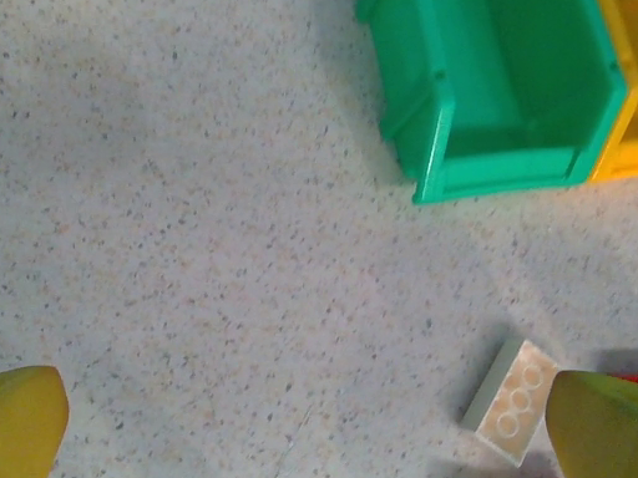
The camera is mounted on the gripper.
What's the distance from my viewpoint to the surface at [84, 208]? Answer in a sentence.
The surface at [84, 208] sits 27.0 centimeters from the camera.

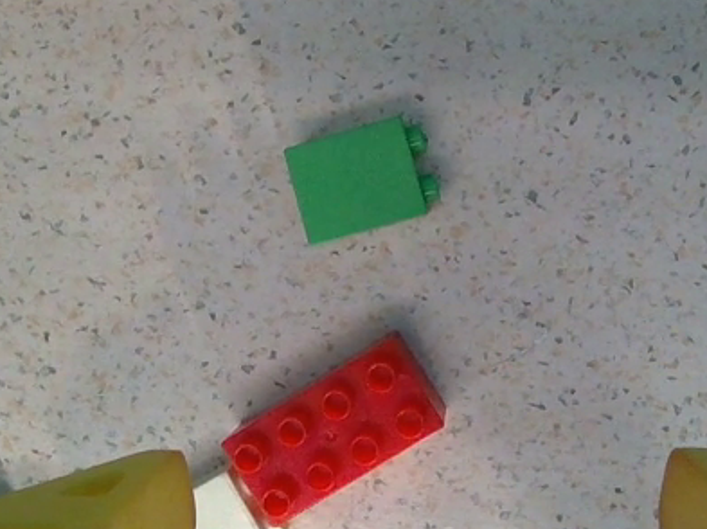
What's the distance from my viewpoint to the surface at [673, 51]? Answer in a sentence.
The surface at [673, 51] sits 21.3 centimeters from the camera.

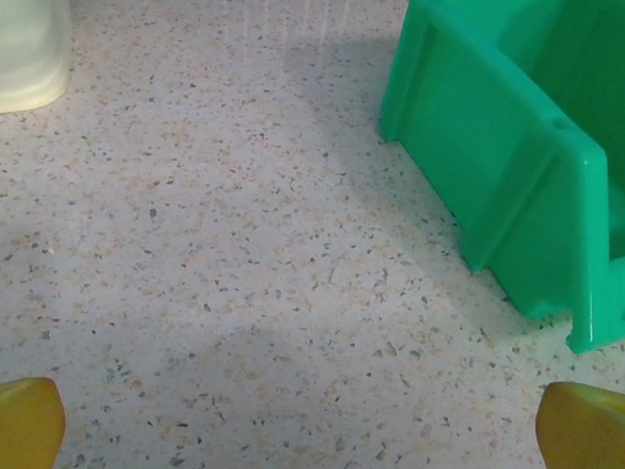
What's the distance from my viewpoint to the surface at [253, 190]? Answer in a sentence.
The surface at [253, 190] sits 23.4 centimeters from the camera.

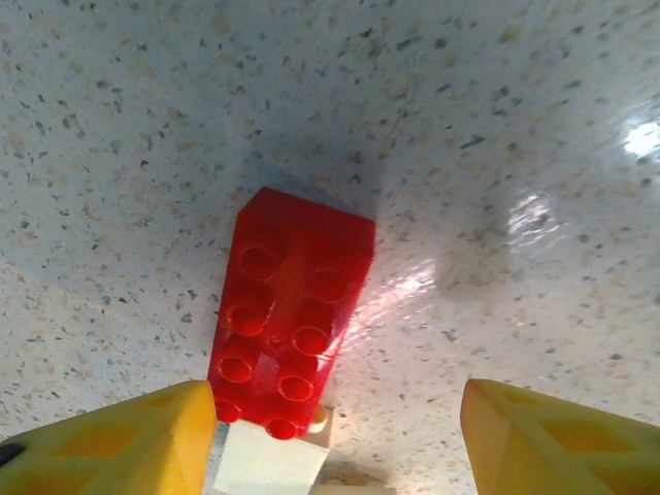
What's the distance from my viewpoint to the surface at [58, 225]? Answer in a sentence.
The surface at [58, 225] sits 11.8 centimeters from the camera.

